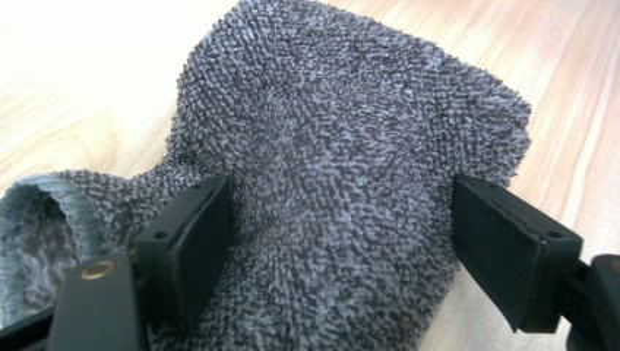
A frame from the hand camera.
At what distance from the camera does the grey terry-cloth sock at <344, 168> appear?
7.3 cm.
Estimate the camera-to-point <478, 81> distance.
8.4 cm.
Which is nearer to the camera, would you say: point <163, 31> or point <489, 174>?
Point <489, 174>.
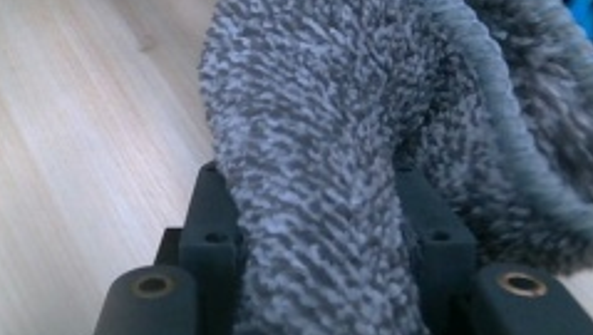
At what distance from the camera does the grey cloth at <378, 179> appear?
7.9 cm.
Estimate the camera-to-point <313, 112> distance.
8.1 cm.
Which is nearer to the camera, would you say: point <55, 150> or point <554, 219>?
Point <554, 219>.
